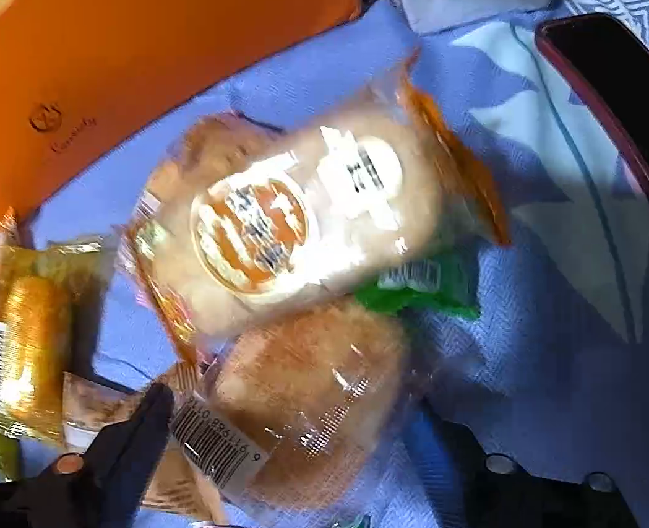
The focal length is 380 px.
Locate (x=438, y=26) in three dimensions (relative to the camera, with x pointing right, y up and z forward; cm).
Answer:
(6.3, 12.5, 16.7)

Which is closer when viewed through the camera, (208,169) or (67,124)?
(208,169)

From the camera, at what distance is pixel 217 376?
0.354 feet

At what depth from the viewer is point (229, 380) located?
0.107 meters

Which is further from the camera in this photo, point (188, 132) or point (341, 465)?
point (188, 132)

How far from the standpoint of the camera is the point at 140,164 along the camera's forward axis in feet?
0.630

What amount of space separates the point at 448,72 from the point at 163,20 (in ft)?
0.445

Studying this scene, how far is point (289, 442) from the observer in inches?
3.91

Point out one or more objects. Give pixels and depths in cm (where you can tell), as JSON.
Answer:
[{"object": "green wrapper", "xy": [414, 289], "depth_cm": 10.2}, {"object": "clear-wrapped bun", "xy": [315, 393]}, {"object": "round-labelled pastry packet", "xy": [309, 220], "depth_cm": 8.6}, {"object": "orange box", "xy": [136, 34], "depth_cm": 13.9}, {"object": "golden-yellow cake packet", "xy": [28, 338], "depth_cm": 13.9}]

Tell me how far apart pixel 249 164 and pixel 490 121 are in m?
0.114

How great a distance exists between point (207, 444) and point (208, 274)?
0.170 feet

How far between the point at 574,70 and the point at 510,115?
0.056 m

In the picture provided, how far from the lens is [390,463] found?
125 mm

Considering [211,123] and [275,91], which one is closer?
[211,123]

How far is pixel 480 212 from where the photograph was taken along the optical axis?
0.259 ft

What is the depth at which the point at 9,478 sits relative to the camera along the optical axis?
15.5 cm

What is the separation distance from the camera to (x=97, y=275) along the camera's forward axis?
17.8cm

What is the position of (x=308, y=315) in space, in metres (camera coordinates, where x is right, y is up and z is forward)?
(-0.004, -0.014, 0.106)
